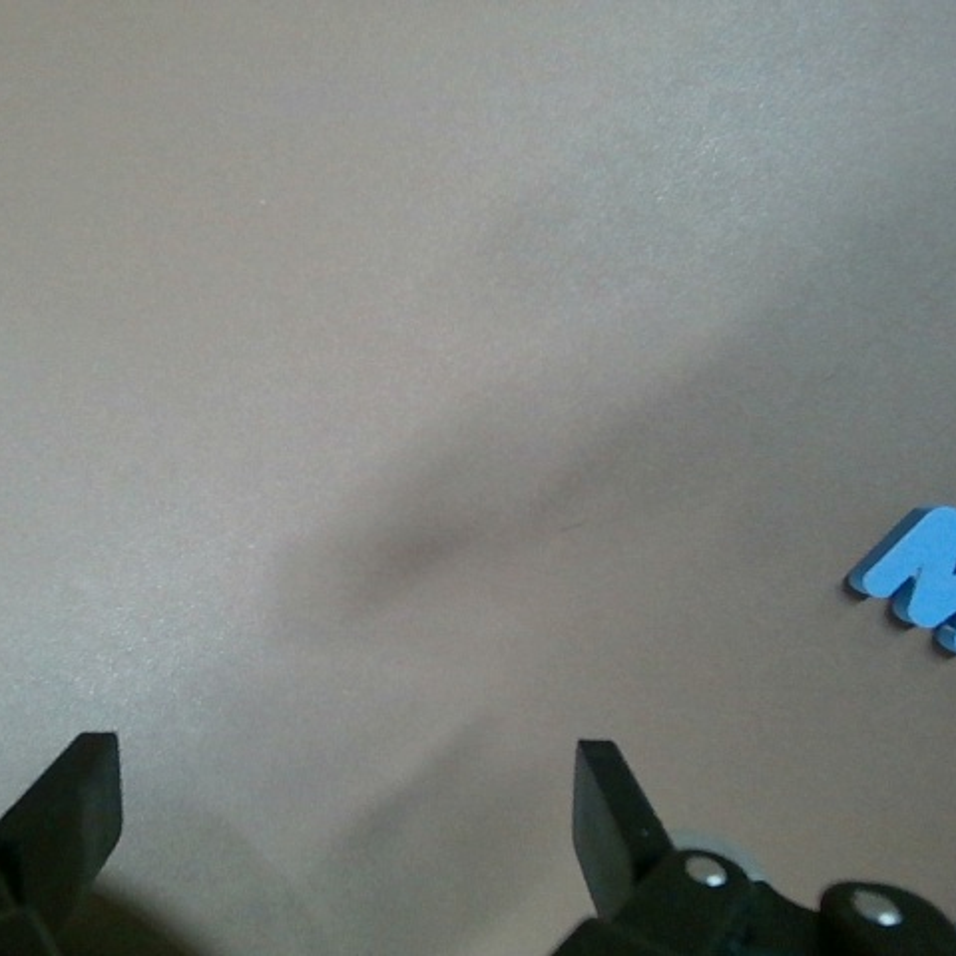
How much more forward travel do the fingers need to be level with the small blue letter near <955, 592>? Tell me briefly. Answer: Close to 4.7 centimeters.
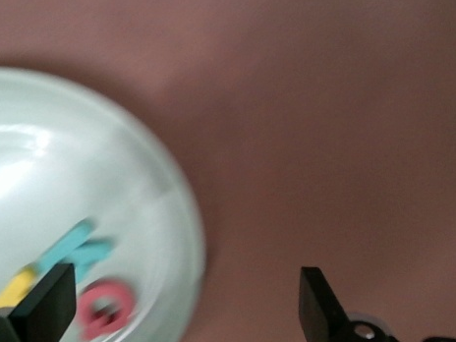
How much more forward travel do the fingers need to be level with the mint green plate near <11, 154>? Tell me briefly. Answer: Close to 4.1 centimeters.
